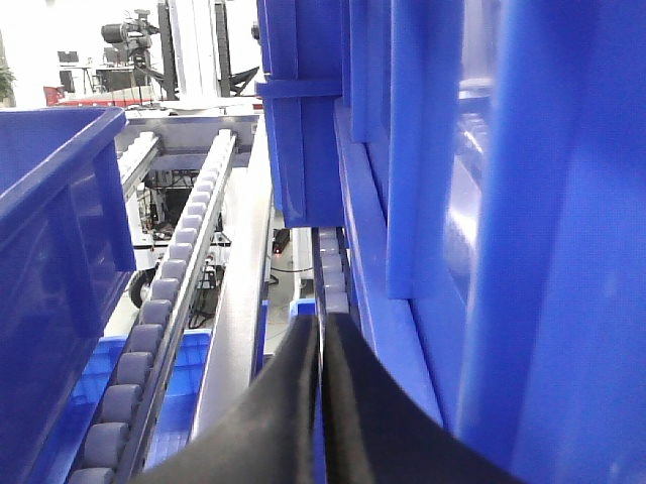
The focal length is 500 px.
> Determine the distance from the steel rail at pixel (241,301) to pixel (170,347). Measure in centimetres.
7.3
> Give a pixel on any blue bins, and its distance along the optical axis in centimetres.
(526,252), 9.6cm
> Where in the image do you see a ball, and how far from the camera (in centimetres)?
Not in frame.
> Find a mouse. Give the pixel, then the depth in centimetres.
No mouse in view.
